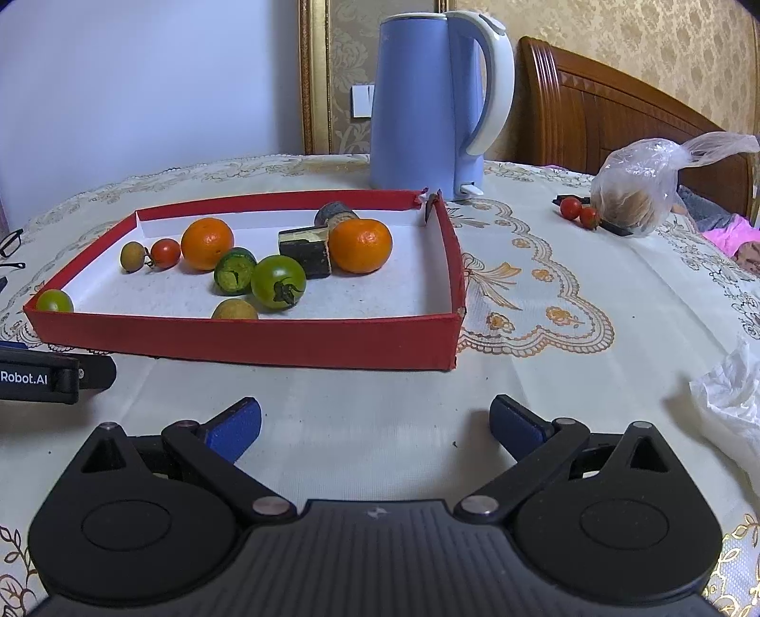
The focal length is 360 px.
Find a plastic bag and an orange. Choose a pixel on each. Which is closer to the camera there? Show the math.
Plastic bag: at (634, 193), depth ≈ 30.1 cm
Orange: at (360, 245), depth ≈ 23.5 cm
Compare the depths: 23.5 < 30.1
Closer: orange
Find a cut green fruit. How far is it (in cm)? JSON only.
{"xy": [233, 271], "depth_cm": 22.4}
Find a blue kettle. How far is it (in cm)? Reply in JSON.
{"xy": [433, 127], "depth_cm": 34.7}
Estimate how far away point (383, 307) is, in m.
0.220
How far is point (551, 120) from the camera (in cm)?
81.5
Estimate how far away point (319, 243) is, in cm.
23.2
